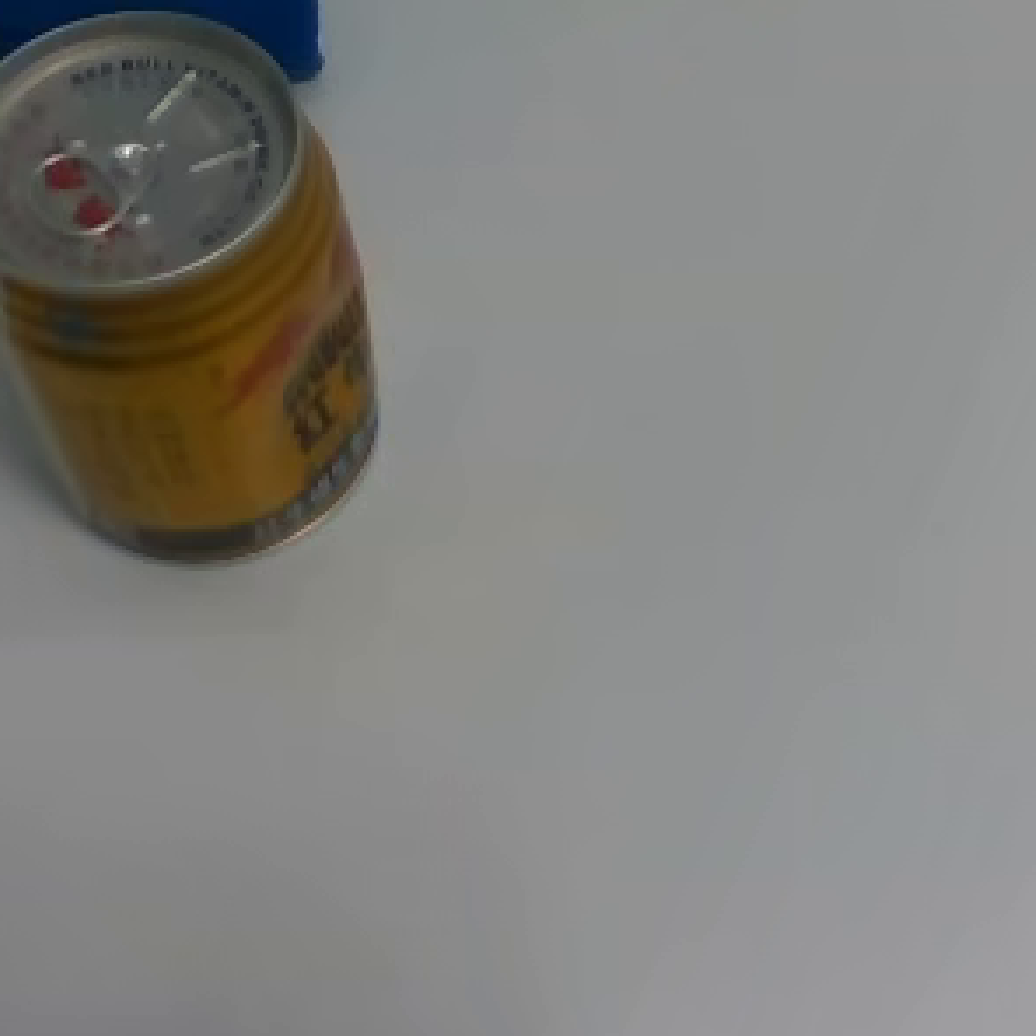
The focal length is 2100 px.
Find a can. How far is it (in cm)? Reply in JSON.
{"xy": [148, 222], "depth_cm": 35.2}
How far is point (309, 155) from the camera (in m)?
0.363
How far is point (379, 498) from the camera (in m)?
0.417
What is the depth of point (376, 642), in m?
0.399
